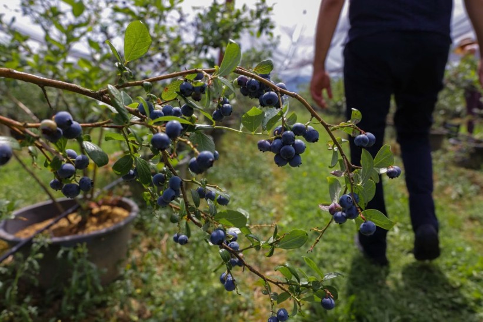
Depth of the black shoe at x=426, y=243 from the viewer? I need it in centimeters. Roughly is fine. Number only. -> 176
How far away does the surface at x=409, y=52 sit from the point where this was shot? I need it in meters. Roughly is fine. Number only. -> 1.71
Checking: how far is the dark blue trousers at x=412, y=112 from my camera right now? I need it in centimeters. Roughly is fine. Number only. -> 189
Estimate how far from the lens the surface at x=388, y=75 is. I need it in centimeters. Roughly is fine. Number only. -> 176
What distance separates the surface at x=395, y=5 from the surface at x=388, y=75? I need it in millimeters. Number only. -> 279
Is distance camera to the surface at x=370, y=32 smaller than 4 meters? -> Yes
